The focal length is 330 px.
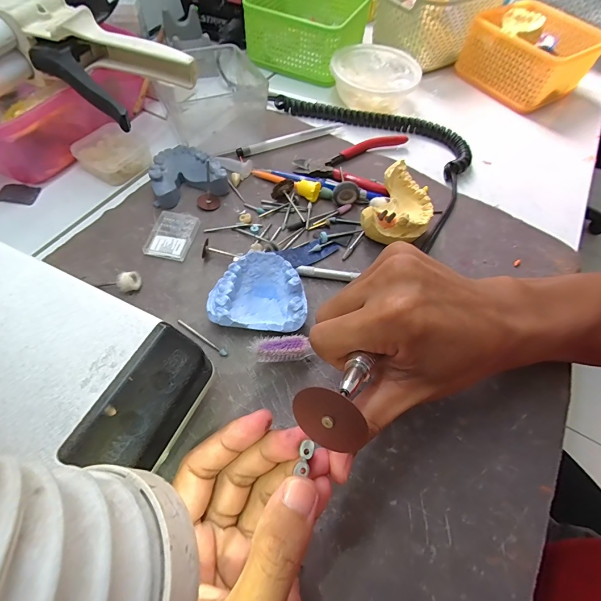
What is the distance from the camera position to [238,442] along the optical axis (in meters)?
0.158

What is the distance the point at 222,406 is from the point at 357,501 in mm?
102

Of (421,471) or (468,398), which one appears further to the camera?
(468,398)

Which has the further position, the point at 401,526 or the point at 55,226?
the point at 55,226

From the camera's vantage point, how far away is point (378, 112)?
39.0 cm

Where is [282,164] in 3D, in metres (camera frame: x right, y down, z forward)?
(-0.019, -0.141, 0.347)

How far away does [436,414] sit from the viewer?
8.96 inches

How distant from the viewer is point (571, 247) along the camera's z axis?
317 millimetres

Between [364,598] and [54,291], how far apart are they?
0.234 m

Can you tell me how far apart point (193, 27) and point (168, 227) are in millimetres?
339

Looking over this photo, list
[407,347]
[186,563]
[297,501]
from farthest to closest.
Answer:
[407,347], [297,501], [186,563]

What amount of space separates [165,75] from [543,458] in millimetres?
430

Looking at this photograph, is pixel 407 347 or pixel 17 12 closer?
pixel 407 347

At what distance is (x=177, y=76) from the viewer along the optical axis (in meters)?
0.307

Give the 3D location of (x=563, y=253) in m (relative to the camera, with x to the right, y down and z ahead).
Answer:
(0.248, -0.044, 0.314)

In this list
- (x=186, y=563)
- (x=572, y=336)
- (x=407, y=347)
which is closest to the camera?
(x=186, y=563)

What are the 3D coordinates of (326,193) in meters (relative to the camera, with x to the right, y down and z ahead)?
(0.025, -0.102, 0.319)

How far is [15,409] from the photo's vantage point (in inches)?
5.89

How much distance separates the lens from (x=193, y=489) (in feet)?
0.506

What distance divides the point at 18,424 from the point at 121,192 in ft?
0.758

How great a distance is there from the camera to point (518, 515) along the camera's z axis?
0.201 metres

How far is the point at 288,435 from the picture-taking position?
15.3cm

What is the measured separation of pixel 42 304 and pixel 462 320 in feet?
0.708
